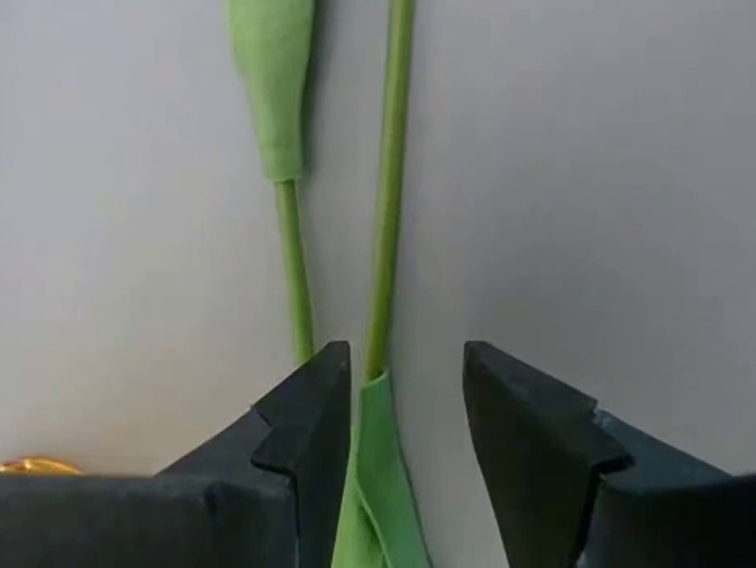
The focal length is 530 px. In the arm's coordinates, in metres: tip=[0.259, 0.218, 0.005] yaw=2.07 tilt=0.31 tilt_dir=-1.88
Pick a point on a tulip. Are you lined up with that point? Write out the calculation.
Tulip: at (390, 195)
Spot straight below the gripper: (419, 359)
Error right in the picture ≈ -0.006 m
Error up in the picture ≈ 0.036 m
Picture right, in the arm's axes = (cos(yaw), sin(yaw)) = (cos(2.07), sin(2.07)) = (-0.479, 0.878)
Picture up, in the arm's axes = (-sin(yaw), cos(yaw)) = (-0.878, -0.479)
Move = error right · picture right + error up · picture up = -0.006 · (-0.479, 0.878) + 0.036 · (-0.878, -0.479) = (-0.029, -0.023) m
New position = tip + move = (0.259, 0.218) + (-0.029, -0.023) = (0.230, 0.195) m
Length of the move = √((-0.029)² + (-0.023)²) = 0.037 m
Lined up (within 0.02 m)? 0.037 ≥ 0.02, so no
